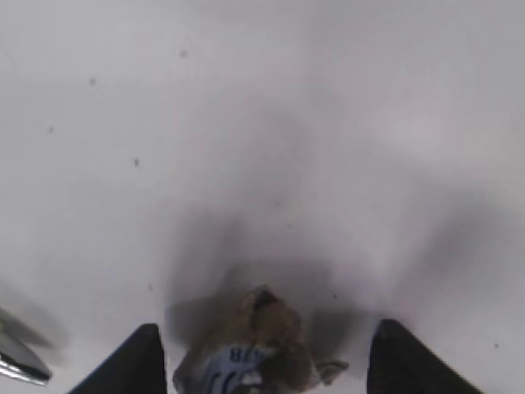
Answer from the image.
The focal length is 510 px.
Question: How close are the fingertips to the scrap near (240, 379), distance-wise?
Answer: 0.020 metres

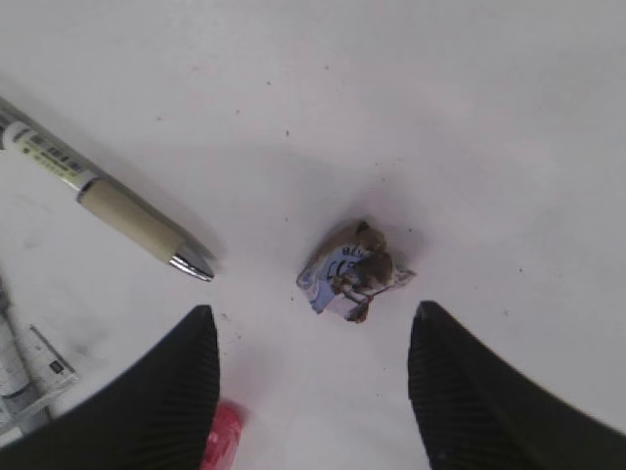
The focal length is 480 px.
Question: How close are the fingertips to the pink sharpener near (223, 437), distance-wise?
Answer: 0.099 metres

